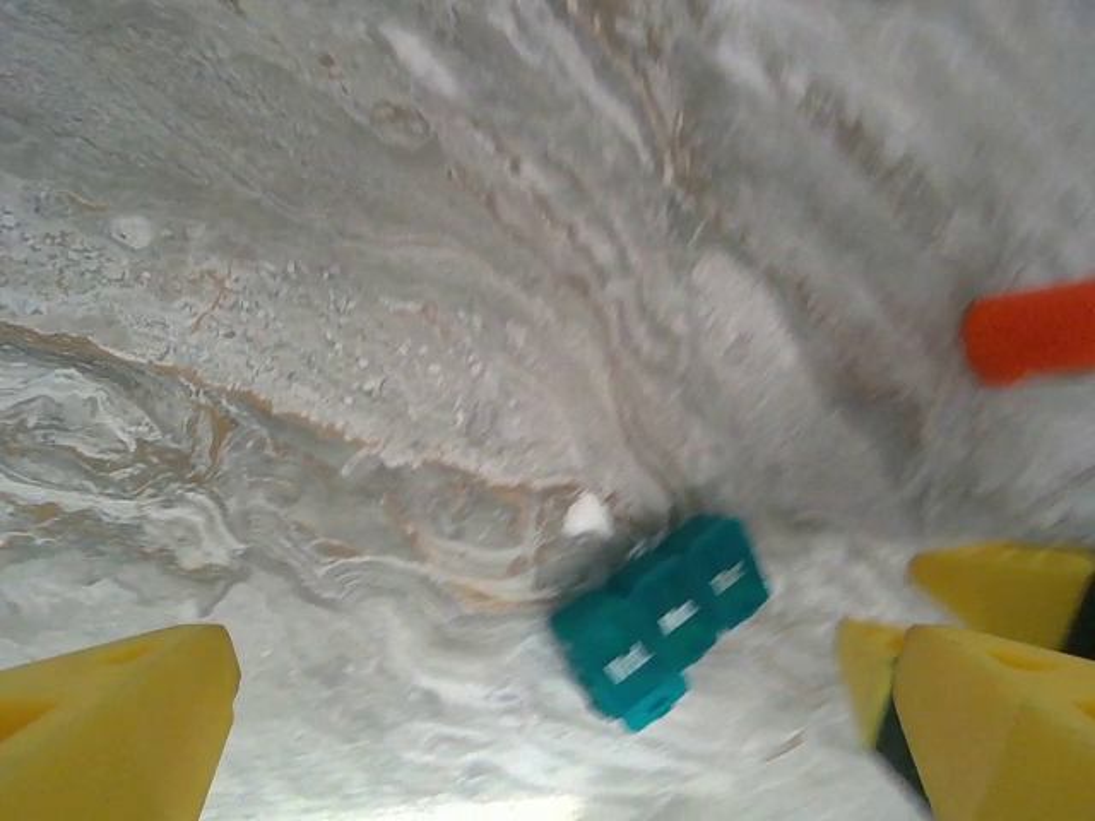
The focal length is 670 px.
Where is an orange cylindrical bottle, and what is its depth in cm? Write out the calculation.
Pixel: (1020, 334)
Edge pixels: (1025, 291), (1039, 374)
Size in pixels = sqrt((1039 - 1025)**2 + (374 - 291)**2) = 84 px
True size ~ 4.4 cm
Distance = focal length * true size / size in pixels = 670 * 4.4 / 84 = 35.1 cm
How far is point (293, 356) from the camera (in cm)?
21.7
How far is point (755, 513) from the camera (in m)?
0.300
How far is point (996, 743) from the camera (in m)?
0.073
